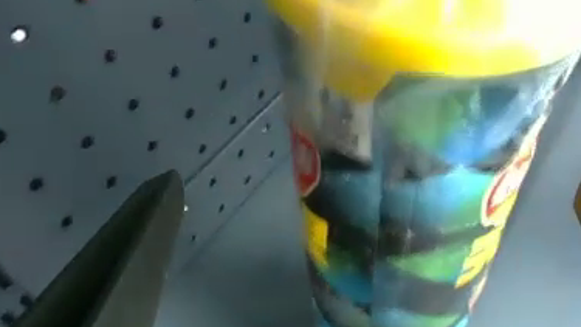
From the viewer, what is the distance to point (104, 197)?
9.49 inches

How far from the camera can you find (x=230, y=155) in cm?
30.8

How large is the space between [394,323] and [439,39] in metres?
0.106

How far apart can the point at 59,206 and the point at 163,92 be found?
0.226 ft

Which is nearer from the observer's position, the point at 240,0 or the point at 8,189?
the point at 8,189

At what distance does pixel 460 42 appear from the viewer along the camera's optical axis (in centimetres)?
8.8

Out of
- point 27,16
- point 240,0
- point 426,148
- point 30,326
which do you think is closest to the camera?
point 30,326

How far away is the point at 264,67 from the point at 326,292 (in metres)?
0.170

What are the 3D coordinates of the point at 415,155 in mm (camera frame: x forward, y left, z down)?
(107, -27, -1)

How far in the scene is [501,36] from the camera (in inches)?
3.46

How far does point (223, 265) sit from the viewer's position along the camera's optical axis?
0.298 meters

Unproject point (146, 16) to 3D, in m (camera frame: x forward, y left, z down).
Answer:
(0.230, 0.060, -0.061)

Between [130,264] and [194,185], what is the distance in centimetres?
19.0

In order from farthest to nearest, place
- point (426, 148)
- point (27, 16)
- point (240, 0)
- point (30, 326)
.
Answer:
point (240, 0) > point (27, 16) > point (426, 148) > point (30, 326)

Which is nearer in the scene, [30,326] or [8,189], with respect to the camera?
[30,326]

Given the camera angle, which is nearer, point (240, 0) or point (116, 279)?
point (116, 279)

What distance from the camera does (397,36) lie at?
0.294 ft

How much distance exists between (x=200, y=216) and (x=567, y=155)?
241 millimetres

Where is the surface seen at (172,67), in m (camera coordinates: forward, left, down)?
(0.252, 0.054, -0.044)

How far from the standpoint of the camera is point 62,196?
0.224m

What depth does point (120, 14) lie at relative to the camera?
0.717ft

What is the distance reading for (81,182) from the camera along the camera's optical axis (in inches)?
9.02
